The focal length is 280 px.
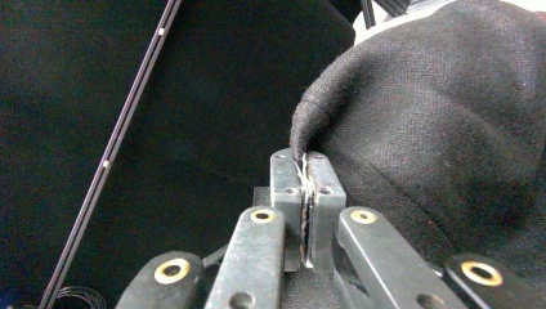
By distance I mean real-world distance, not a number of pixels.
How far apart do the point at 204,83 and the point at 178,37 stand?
0.632ft

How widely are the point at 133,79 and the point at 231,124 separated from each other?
422 mm

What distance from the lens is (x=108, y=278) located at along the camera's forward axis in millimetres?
1175

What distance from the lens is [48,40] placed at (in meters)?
0.900

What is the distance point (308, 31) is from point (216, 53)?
0.458 m

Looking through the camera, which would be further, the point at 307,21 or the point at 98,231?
the point at 307,21

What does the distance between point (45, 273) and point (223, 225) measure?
69.7cm

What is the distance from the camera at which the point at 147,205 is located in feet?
3.841

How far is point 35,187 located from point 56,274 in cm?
34.2

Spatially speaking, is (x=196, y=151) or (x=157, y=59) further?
(x=196, y=151)

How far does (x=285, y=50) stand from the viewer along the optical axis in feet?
4.212

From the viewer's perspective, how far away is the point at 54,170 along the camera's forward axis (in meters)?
0.988

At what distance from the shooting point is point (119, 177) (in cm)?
109.9

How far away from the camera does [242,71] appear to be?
1.220m

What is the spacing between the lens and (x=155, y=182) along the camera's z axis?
1.162m

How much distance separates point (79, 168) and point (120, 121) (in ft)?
0.744

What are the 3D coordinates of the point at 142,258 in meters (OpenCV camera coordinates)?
(-0.568, 0.453, 1.214)

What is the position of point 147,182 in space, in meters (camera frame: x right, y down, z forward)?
(-0.515, 0.115, 1.151)

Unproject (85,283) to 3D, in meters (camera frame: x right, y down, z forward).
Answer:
(-0.767, 0.533, 1.139)

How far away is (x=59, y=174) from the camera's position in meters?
0.997

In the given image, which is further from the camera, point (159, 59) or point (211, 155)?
point (211, 155)
